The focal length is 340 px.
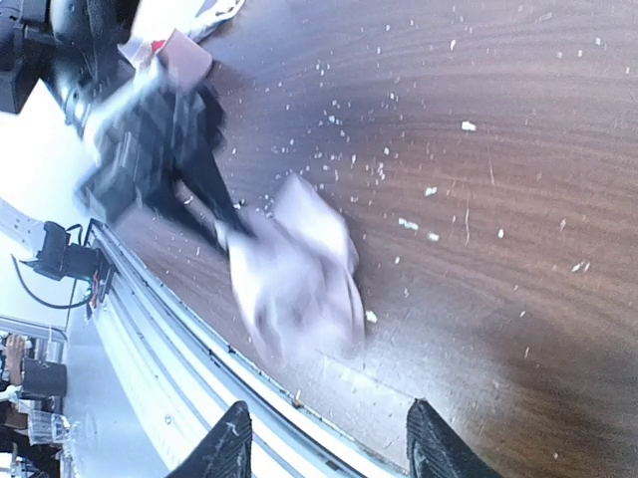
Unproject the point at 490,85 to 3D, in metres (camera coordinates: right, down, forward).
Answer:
(0.096, -0.087, 0.165)

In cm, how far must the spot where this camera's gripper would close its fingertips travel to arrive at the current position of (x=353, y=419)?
8.6

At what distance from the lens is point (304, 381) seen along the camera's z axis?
7.54 inches

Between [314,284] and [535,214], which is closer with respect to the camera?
[535,214]

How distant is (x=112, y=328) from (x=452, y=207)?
1.571ft

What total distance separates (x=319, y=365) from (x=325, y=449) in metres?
0.059

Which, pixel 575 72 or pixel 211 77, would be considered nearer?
pixel 575 72

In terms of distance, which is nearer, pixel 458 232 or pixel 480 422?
pixel 480 422

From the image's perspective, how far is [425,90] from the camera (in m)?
0.193

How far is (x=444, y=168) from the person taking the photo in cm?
17.2

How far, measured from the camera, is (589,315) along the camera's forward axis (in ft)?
0.356

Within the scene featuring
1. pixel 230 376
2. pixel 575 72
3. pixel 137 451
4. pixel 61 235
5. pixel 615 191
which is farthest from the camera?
pixel 61 235

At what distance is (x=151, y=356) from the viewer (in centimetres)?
32.2

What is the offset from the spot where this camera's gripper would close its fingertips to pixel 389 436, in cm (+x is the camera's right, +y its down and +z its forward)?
(3.2, 4.7, 5.7)

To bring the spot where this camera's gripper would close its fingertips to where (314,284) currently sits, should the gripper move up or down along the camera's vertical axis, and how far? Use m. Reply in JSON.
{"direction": "up", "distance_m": 0.030}

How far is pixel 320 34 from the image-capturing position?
28.6cm

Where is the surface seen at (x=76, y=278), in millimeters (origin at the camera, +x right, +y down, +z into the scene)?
(-434, 73, 482)

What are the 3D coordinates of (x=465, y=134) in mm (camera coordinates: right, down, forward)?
(77, -56, 169)

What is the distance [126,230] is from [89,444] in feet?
1.295

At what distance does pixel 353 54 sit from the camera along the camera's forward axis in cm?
24.7

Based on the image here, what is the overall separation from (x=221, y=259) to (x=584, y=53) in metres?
0.300

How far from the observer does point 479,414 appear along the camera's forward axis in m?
0.126

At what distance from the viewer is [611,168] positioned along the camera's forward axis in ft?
0.375

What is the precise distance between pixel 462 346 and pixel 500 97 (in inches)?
5.26

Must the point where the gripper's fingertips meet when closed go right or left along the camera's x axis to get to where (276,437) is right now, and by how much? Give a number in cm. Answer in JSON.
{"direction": "left", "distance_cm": 3.2}

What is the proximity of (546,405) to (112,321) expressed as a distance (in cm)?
51.8

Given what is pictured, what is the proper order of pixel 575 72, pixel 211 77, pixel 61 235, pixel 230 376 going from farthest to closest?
pixel 61 235, pixel 211 77, pixel 230 376, pixel 575 72
